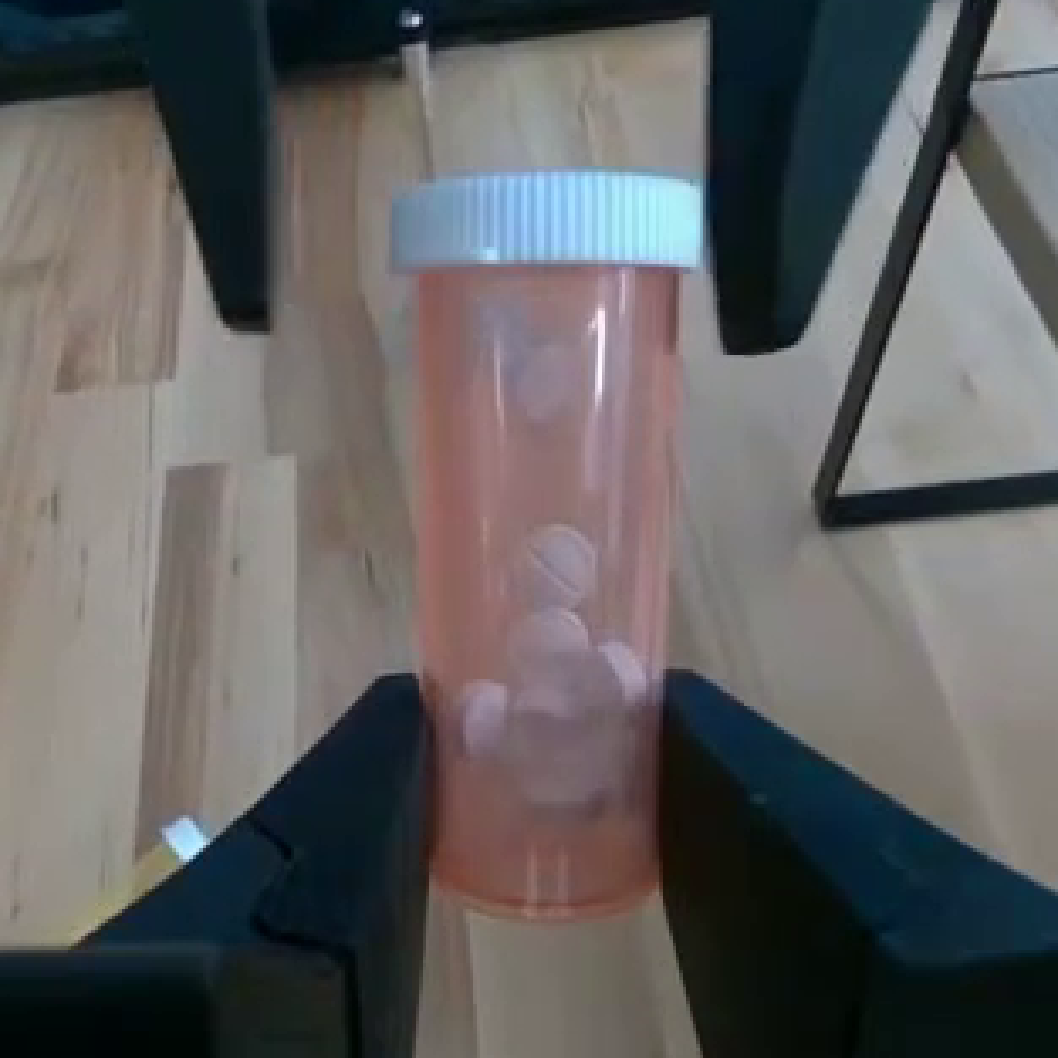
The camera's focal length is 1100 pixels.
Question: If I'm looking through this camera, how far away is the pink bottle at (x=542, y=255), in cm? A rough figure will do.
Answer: 9

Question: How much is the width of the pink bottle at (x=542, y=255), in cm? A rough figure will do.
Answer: 2

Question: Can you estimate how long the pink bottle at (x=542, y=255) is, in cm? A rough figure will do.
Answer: 6

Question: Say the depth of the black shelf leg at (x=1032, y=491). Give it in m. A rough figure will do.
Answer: 0.33

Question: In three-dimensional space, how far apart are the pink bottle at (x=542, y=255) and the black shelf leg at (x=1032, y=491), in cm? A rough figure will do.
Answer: 29

